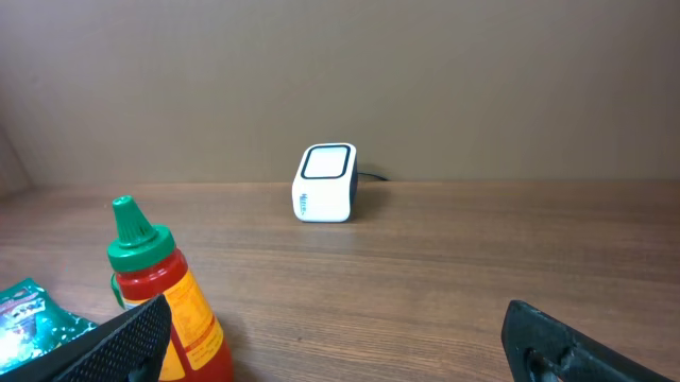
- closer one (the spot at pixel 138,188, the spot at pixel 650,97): spot at pixel 650,97
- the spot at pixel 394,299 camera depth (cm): 35.8
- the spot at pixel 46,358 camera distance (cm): 6.2
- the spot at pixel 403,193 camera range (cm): 58.3
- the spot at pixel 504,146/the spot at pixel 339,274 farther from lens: spot at pixel 504,146
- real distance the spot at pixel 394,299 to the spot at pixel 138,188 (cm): 66.8
